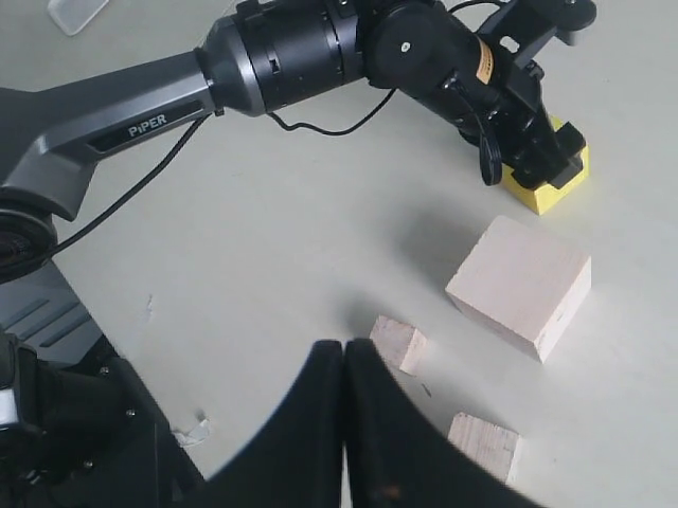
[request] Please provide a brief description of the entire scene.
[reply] A dark robotic arm extends across the top of a pale work surface, with its gripper positioned at a yellow block. A large pale block and smaller pale blocks rest nearby. Dark parts of further equipment intrude at the lower left and along the bottom edge.
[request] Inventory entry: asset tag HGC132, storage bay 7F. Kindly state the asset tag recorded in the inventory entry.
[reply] The recorded asset tag is HGC132.
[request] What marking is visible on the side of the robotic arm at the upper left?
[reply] The word "PiPER" in white letters
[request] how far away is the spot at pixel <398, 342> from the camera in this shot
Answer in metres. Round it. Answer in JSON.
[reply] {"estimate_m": 0.48}
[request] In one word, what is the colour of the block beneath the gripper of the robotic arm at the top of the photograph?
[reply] Yellow
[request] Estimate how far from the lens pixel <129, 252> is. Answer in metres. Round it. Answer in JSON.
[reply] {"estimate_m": 0.74}
